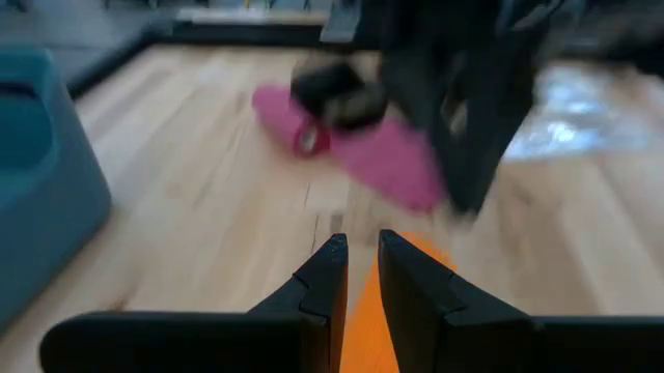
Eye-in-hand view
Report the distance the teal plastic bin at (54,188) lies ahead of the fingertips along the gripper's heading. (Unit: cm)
~10.4 centimetres
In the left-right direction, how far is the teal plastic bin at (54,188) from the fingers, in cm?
19.0 centimetres left
